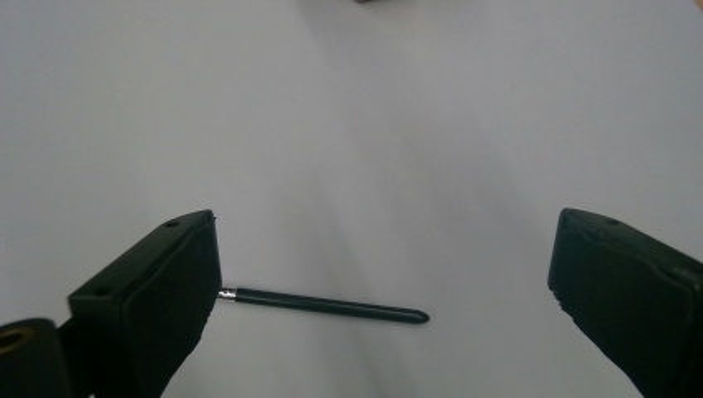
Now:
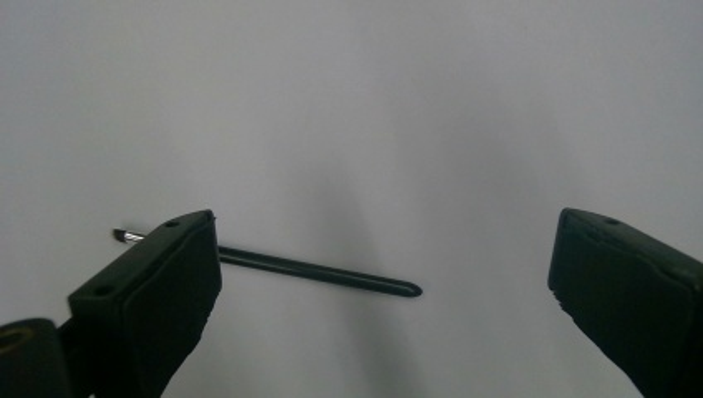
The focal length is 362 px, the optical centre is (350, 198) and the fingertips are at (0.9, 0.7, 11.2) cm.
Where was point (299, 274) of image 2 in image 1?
[299, 306]
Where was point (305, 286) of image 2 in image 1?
[303, 319]
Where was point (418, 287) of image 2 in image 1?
[425, 314]
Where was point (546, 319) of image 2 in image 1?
[546, 333]
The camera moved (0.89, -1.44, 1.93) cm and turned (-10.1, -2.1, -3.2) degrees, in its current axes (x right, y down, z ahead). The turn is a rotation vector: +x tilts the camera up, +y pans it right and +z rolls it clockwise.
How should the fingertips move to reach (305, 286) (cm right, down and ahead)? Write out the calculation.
Match in image 1: (303, 319)
Lens distortion: small
Without the rotation = (303, 319) rotated by (10.1, 2.1, 3.2) degrees = (313, 249)
Shift in y = 249 − 286 = -37 px
Pixels from centre = 249 − 198 = 51 px
Depth = (focal length × move down − pixels from centre × move ahead) / shift = (362 × (-1.44) − 51 × 1.93) / (-37) = (-521.28 − 98.43) / (-37) = -619.71 / (-37) = 16.7 cm
Right of the camera = (x − centre x) × depth / focal length = (305 − 350) × 16.7 / 362 = -2.1 cm
Down from the camera = (y − centre y) × depth / focal length = (286 − 198) × 16.7 / 362 = 4.1 cm
Offset = (right, down, depth) − fingertips = (-2.1, 4.1, 16.7) − (0.9, 0.7, 11.2) = (-3.0, 3.4, 5.5) cm
Between the fingers? no
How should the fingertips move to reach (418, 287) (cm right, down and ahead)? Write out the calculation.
Match in image 1: (425, 314)
Lens distortion: small
Without the rotation = (425, 314) rotated by (10.1, 2.1, 3.2) degrees = (431, 252)
Shift in y = 252 − 287 = -35 px
Pixels from centre = 252 − 198 = 54 px
Depth = (focal length × move down − pixels from centre × move ahead) / shift = (362 × (-1.44) − 54 × 1.93) / (-35) = (-521.28 − 104.22) / (-35) = -625.5 / (-35) = 17.9 cm
Right of the camera = (x − centre x) × depth / focal length = (418 − 350) × 17.9 / 362 = 3.4 cm
Down from the camera = (y − centre y) × depth / focal length = (287 − 198) × 17.9 / 362 = 4.4 cm
Offset = (right, down, depth) − fingertips = (3.4, 4.4, 17.9) − (0.9, 0.7, 11.2) = (2.5, 3.7, 6.7) cm
Between the fingers? no
